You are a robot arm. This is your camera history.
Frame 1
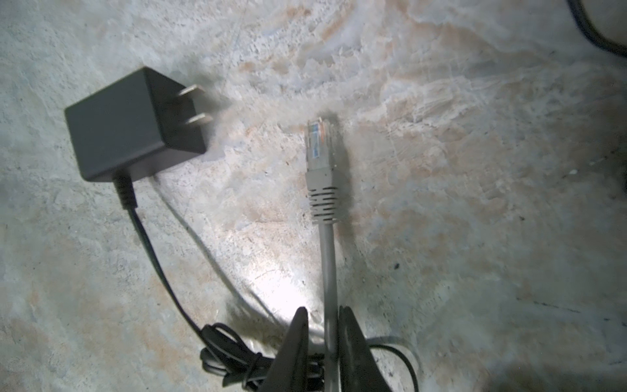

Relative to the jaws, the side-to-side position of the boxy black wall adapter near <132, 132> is 81 mm left.
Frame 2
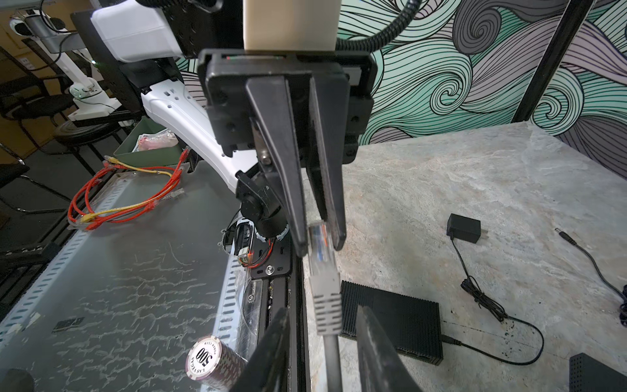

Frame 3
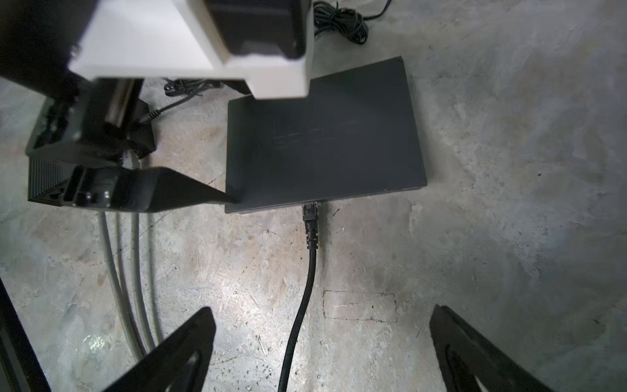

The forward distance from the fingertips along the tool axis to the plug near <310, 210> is 88 mm.
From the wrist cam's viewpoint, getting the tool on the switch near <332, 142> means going up.
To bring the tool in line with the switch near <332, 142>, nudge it right.
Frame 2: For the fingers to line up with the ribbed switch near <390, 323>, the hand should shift 94 mm right.
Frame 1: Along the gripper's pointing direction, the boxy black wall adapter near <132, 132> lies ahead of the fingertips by 36 mm.
